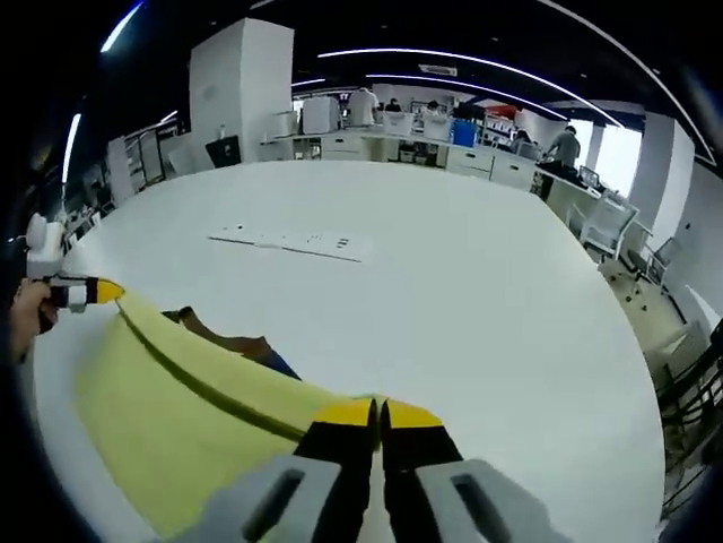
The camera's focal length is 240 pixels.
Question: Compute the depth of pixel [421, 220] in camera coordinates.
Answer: I'd say 400 millimeters.

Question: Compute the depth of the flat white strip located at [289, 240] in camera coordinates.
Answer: I'd say 332 millimeters.

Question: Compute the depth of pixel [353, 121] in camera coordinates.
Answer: I'd say 3284 millimeters.

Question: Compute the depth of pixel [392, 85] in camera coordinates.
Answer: I'd say 4560 millimeters.

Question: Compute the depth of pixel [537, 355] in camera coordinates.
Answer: I'd say 189 millimeters.

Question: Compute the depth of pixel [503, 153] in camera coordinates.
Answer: I'd say 1887 millimeters.

